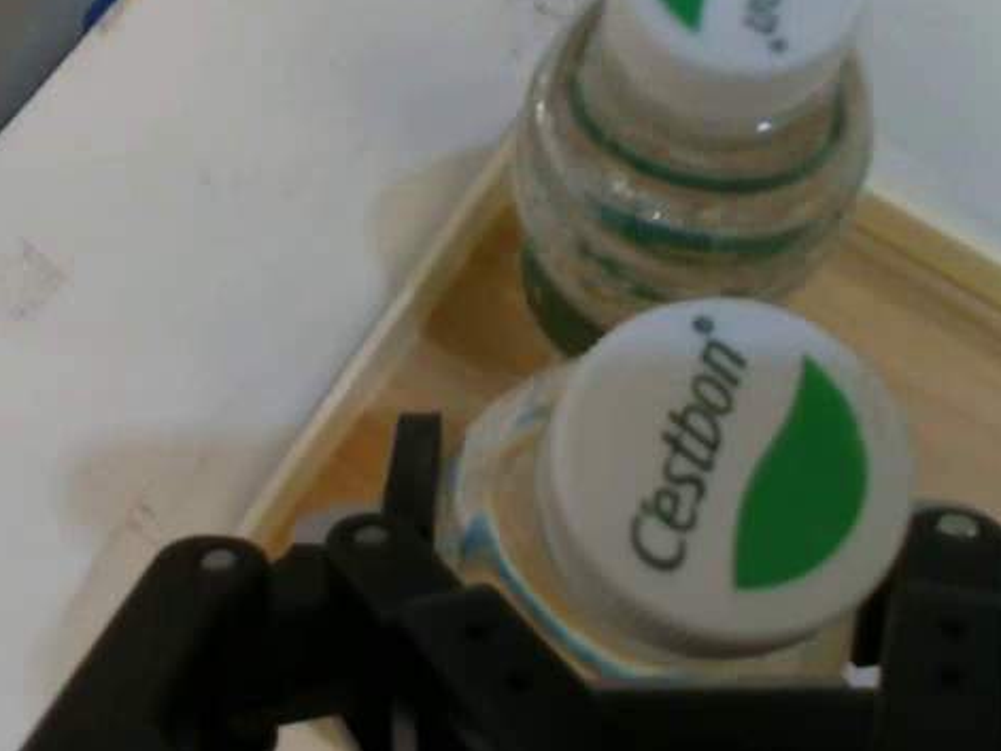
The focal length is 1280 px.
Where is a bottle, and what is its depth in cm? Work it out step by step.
Location: (691, 141)
Edge pixels: (528, 103), (866, 103)
Size in pixels = 866 − 528 = 338 px
Actual size ≈ 5.2 cm
Depth = focal length × actual size ÷ size in pixels = 1280 × 5.2 ÷ 338 = 19.7 cm
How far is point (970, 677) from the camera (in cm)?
10.4
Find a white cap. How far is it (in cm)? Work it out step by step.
Location: (725, 466)
Edge pixels: (538, 478), (910, 478)
Size in pixels = 910 − 538 = 372 px
Actual size ≈ 3.8 cm
Depth = focal length × actual size ÷ size in pixels = 1280 × 3.8 ÷ 372 = 13.1 cm
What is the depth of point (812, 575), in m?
0.13
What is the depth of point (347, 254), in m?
0.36
